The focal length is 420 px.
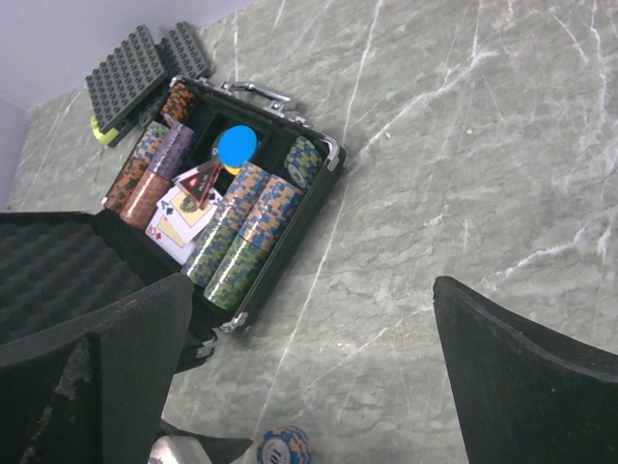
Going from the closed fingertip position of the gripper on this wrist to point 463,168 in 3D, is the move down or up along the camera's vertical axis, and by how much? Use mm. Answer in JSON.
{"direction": "up", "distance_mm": 72}

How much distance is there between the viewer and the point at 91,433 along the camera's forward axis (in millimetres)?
90

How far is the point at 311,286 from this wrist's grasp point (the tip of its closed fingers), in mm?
254

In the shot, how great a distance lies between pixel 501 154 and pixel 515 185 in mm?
30

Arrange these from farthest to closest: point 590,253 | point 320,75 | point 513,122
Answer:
point 320,75
point 513,122
point 590,253

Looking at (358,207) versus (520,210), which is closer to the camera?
(520,210)

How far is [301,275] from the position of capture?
41.1 centimetres

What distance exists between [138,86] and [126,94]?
23 mm

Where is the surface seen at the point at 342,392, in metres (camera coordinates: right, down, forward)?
(0.029, 0.137, 0.356)

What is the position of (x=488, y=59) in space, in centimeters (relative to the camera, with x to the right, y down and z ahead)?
(16.2, -15.6, 37.0)

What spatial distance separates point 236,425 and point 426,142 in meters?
0.321

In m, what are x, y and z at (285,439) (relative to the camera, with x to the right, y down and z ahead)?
(-0.019, 0.171, 0.347)

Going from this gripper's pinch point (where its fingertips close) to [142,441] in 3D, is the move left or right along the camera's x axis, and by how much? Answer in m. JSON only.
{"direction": "left", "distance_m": 0.045}

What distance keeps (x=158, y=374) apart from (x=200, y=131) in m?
0.460

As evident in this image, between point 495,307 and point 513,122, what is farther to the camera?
point 513,122

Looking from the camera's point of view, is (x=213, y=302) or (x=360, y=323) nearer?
(x=360, y=323)

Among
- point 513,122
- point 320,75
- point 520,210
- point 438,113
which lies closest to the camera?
point 520,210

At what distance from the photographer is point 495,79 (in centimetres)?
36.1

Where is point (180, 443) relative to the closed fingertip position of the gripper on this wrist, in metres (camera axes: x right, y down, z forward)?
(-0.064, 0.086, 0.059)

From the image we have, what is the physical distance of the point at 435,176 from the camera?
365mm

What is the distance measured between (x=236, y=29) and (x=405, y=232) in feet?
1.314

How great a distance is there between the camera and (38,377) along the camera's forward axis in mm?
73

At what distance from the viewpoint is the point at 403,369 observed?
13.15 inches

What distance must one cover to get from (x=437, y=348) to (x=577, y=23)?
0.292 m

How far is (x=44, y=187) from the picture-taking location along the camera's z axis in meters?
0.743

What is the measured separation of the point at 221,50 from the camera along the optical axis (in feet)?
1.920

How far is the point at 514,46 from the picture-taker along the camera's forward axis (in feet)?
1.181
